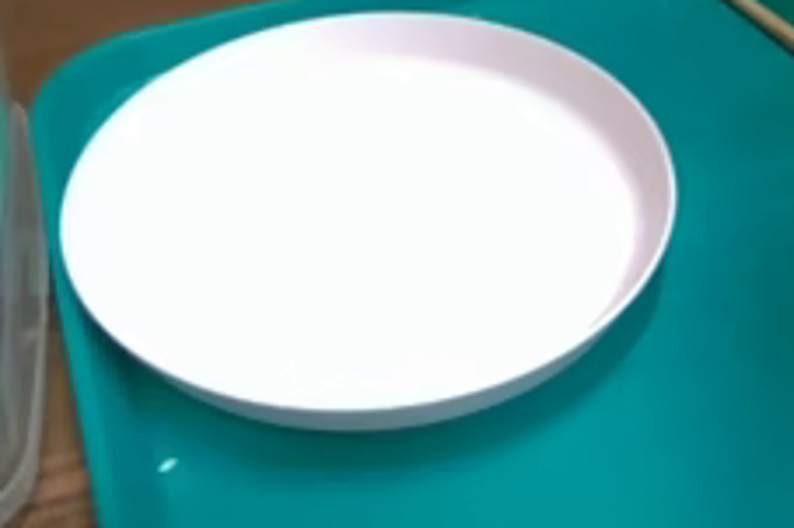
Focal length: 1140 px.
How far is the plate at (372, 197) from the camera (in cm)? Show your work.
Physical span ≈ 18.2 cm
Edges: (61, 222), (669, 222)
Apparent span = 669 − 61 = 608 px
Depth = focal length × physical span ÷ apparent span = 1140 × 18.2 ÷ 608 = 34.1 cm
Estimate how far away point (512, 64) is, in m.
0.407
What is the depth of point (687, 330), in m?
0.322
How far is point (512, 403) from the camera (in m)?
0.304
